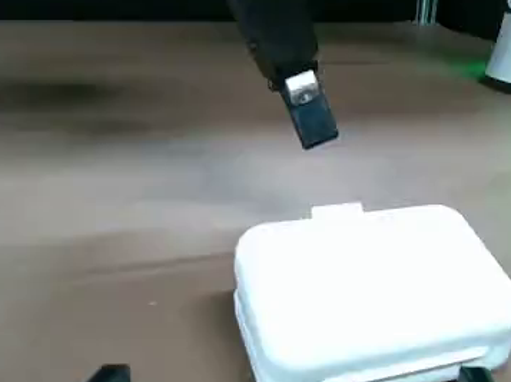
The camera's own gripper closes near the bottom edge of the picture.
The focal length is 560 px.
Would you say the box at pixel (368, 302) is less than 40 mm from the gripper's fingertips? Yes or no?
No
